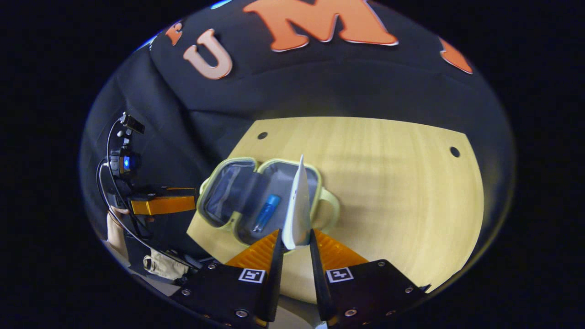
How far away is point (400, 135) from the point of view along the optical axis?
1.458ft

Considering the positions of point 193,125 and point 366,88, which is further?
point 193,125

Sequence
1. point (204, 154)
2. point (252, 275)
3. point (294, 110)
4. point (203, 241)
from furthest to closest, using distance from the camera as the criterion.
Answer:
point (204, 154) > point (294, 110) > point (203, 241) > point (252, 275)

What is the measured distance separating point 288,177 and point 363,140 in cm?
31.5

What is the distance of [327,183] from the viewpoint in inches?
17.35

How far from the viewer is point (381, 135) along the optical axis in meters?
0.476

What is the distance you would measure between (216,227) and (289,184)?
29.9 centimetres

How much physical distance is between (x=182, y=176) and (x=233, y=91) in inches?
31.88

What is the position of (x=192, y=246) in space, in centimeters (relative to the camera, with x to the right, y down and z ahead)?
(-84.9, 74.2, 84.7)

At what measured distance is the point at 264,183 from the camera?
0.490m

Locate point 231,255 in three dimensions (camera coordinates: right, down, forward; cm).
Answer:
(-20.5, 32.7, 37.3)

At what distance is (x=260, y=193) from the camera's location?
1.565ft

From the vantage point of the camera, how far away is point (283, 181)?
49.5cm

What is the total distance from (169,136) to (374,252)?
1.233m

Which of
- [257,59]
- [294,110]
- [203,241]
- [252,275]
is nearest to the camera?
[252,275]

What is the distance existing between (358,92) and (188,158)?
1.125 metres

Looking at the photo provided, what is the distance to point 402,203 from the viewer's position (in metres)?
0.319

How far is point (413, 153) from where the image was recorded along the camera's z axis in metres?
0.387

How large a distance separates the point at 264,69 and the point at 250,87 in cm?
13.5

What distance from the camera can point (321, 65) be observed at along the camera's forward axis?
34.3cm

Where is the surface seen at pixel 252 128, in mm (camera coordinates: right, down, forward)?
(-233, -255, 785)

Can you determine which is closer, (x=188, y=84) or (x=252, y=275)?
(x=252, y=275)

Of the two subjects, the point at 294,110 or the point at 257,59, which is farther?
the point at 294,110
